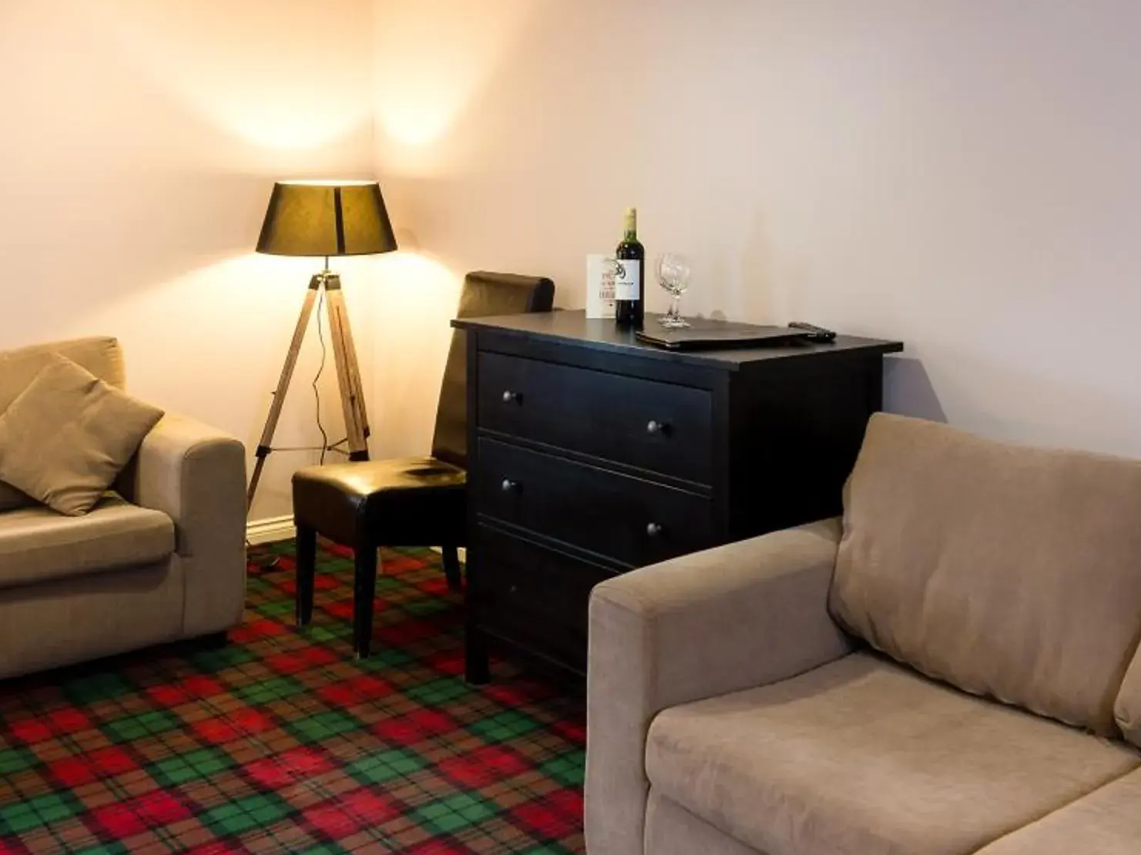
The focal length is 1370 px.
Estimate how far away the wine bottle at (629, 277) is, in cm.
385.7
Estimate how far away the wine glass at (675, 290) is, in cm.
398.2
